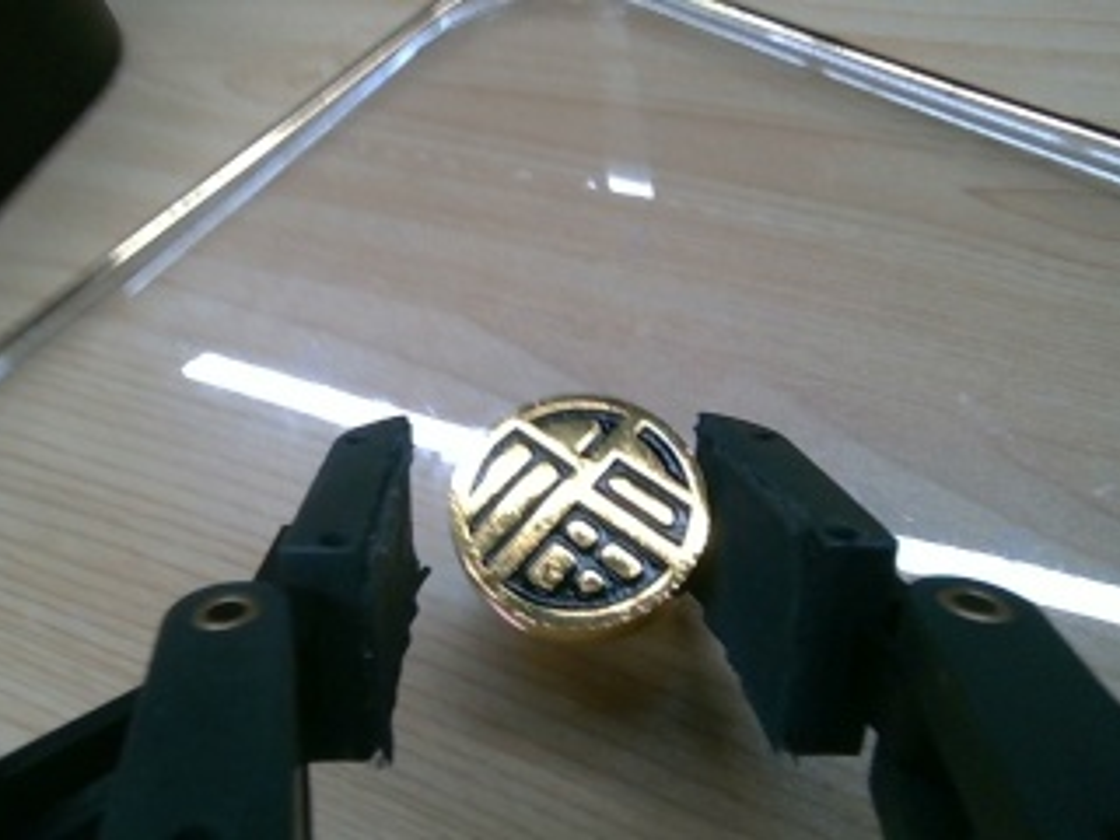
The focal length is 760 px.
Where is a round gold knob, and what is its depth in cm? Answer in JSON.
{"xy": [579, 516], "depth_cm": 8.4}
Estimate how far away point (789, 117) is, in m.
0.17
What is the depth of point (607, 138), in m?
0.17
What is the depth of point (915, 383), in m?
0.13
